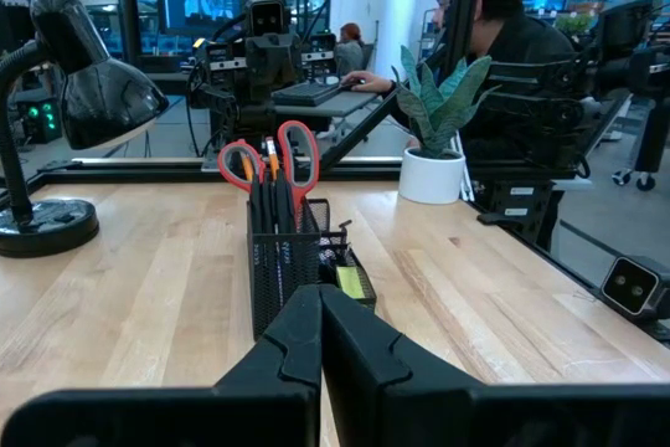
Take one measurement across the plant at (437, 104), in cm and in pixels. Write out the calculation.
Actual span ≈ 11.9 cm
Endpoints: (398, 100), (476, 109)
Span in the image = √((476 − 398)² + (109 − 100)²) = 79 px
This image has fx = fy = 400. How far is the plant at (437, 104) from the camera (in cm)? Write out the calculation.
Depth = focal length × actual span ÷ span in the image = 400 × 11.9 ÷ 79 = 60.3 cm
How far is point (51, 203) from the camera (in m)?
0.56
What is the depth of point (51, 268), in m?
0.46
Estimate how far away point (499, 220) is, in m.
0.58
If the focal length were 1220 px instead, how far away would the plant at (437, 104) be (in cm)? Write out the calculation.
Depth = focal length × actual span ÷ span in the image = 1220 × 11.9 ÷ 79 = 183.8 cm
